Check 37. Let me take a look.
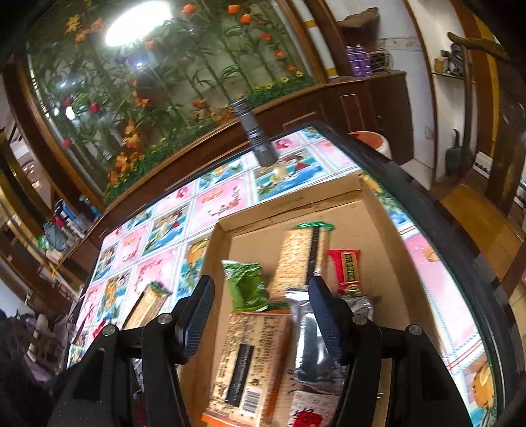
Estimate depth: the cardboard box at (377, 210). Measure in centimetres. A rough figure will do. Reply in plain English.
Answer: Roughly 19 cm.
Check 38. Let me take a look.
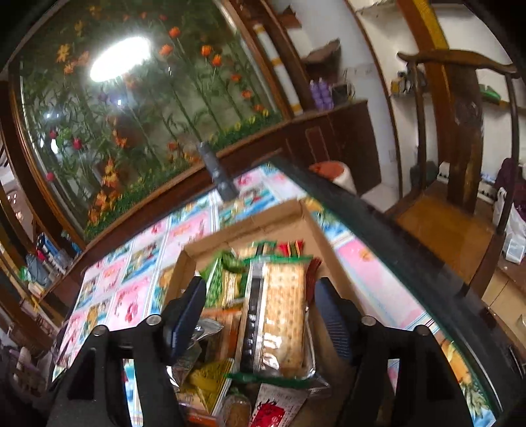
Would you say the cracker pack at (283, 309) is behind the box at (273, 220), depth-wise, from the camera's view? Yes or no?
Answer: no
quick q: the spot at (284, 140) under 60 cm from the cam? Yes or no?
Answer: no
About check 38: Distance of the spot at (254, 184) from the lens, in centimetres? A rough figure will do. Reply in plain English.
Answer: Roughly 50 cm.
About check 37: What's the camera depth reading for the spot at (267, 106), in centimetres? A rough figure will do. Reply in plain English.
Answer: Somewhere near 104 cm.
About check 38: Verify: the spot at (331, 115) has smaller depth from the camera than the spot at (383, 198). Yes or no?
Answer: yes
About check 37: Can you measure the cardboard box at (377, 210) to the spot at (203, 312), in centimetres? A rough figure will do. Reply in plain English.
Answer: My estimate is 19 cm.
